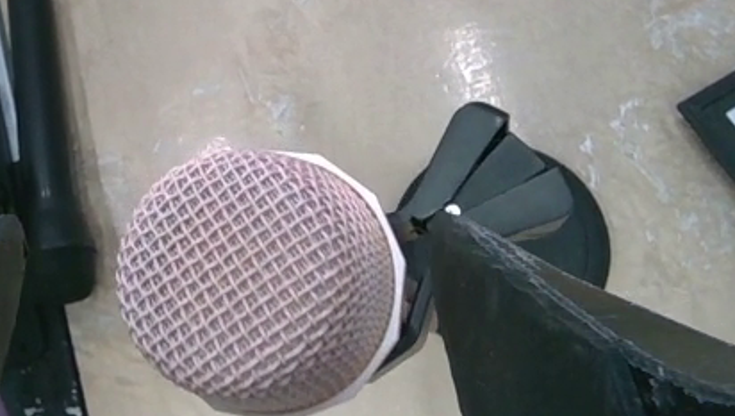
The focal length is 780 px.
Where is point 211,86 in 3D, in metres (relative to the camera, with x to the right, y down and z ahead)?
(-0.099, -0.077, 0.479)

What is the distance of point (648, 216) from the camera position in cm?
42.2

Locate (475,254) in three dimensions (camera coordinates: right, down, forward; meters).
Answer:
(0.016, 0.007, 0.129)

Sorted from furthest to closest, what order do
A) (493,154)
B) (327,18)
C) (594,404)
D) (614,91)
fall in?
(327,18) > (614,91) > (493,154) > (594,404)

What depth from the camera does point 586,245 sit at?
0.42 meters

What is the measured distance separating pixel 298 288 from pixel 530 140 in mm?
338

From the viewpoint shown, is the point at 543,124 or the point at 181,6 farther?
the point at 181,6

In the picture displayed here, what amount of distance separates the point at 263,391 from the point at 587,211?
1.080 feet

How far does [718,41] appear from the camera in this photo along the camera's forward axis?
0.42 meters

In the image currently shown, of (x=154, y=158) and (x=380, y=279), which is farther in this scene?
(x=154, y=158)

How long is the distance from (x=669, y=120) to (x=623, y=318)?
352 mm

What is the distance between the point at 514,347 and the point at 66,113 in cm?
44.7

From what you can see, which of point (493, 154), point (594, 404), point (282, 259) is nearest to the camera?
point (594, 404)

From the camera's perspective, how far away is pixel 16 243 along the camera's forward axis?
0.459 feet

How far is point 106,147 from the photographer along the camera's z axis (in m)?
0.49

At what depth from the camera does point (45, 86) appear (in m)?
0.48

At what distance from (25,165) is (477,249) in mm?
412

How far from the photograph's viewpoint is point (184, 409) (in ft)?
1.51

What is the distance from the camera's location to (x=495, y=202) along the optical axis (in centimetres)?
21.9

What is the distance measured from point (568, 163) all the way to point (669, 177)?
0.157 feet

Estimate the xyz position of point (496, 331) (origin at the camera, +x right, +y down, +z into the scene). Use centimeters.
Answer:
(1.8, 1.8, 12.0)

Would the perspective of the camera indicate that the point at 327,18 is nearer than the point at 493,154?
No

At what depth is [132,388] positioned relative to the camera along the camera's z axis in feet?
1.53
